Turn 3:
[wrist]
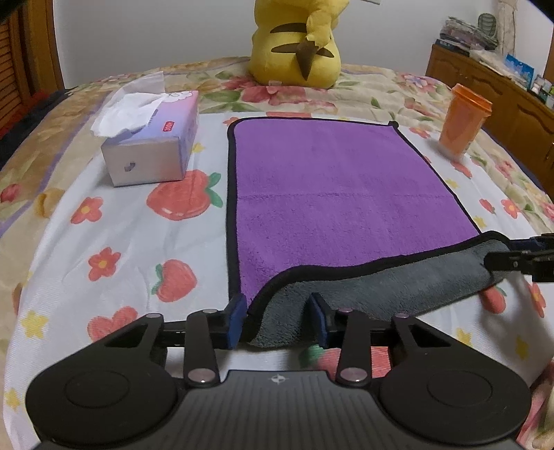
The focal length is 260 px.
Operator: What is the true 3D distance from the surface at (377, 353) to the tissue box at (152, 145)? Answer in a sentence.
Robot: It's about 11 inches.
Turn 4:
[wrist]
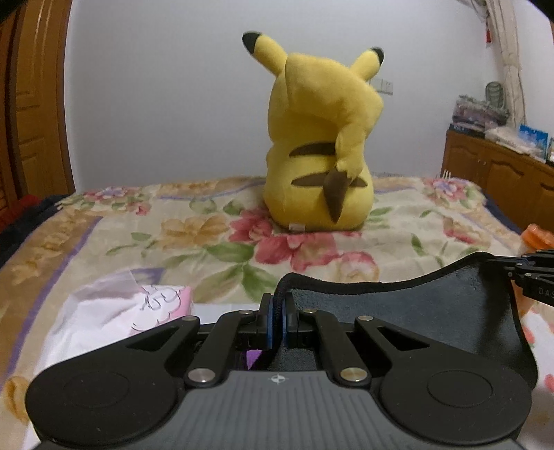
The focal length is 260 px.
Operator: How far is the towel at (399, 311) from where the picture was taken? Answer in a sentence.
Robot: The towel at (399, 311) sits about 8 inches away.
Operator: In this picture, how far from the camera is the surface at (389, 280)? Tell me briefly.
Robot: Around 15 inches.
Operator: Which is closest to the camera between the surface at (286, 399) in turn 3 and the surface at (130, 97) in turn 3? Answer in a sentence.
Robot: The surface at (286, 399) in turn 3 is nearer the lens.
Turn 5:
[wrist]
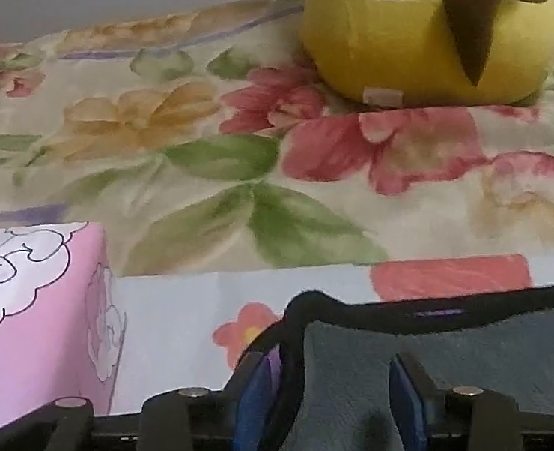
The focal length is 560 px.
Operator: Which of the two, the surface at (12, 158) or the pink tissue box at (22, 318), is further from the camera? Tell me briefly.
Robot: the surface at (12, 158)
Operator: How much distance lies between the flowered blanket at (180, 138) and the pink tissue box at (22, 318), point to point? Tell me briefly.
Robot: About 11 inches.
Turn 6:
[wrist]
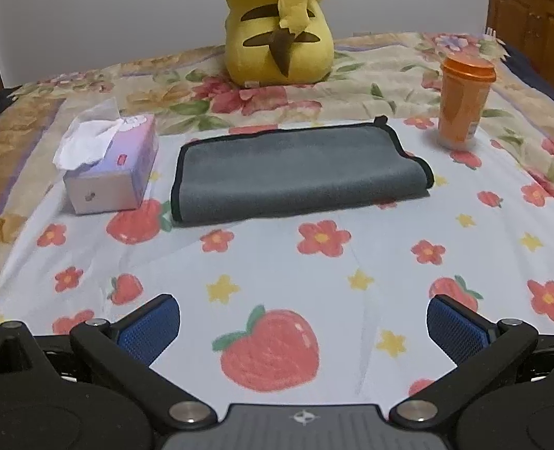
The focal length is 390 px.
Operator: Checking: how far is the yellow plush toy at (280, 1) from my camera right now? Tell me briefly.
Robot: About 25 inches from the camera.
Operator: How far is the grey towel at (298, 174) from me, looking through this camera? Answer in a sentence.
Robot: That's 18 inches.
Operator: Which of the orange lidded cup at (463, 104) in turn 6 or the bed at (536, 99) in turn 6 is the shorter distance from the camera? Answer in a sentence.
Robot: Pretty sure it's the orange lidded cup.
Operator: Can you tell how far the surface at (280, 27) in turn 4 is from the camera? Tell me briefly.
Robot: Close to 42 inches.
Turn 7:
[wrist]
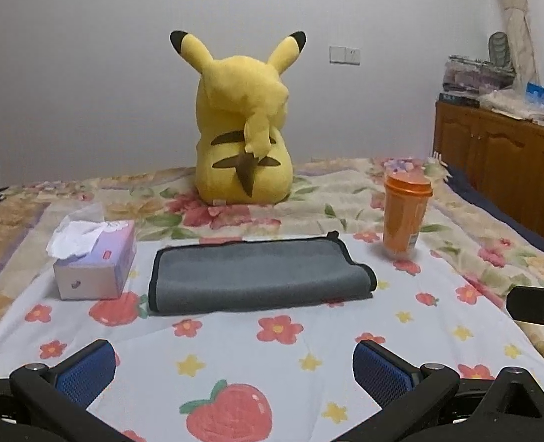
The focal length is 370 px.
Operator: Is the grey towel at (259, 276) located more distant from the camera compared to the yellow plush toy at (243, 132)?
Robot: No
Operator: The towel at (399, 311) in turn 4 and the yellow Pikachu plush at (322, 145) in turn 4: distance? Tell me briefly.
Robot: Estimated: 14 inches.
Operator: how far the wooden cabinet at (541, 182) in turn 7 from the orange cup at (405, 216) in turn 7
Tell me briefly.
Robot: Estimated: 45 inches.
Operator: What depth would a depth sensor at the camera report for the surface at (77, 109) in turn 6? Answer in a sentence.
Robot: It's about 29 inches away.
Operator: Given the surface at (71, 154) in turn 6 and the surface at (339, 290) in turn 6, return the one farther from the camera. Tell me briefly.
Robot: Looks like the surface at (71, 154) in turn 6.
